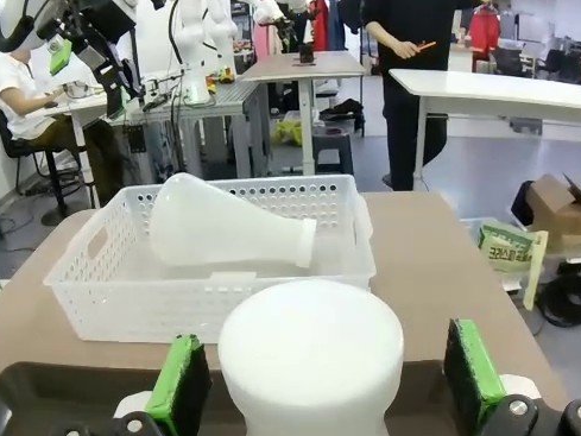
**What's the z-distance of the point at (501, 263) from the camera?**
62.0 in

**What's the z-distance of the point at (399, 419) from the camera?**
10.9 in

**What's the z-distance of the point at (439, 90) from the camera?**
57.1 in

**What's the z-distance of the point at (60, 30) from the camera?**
14.5 in

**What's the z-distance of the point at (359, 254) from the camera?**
15.8 in

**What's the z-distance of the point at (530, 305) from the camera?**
57.7 in

